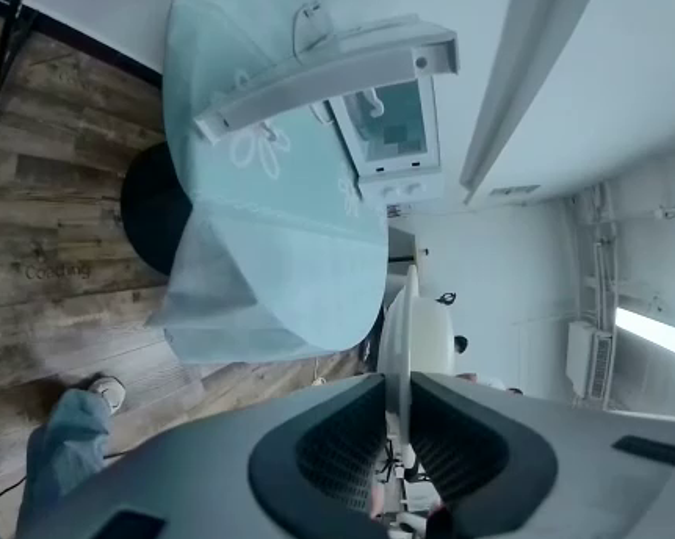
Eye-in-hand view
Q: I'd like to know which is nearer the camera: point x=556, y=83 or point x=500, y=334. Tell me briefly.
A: Going with point x=556, y=83.
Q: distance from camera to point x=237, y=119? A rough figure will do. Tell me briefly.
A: Estimated at 202 millimetres.
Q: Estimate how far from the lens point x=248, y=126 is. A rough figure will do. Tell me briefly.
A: Approximately 207 millimetres.
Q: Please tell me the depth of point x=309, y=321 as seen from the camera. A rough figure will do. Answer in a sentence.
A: I'd estimate 420 millimetres.
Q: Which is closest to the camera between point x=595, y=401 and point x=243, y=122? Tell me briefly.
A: Going with point x=243, y=122.
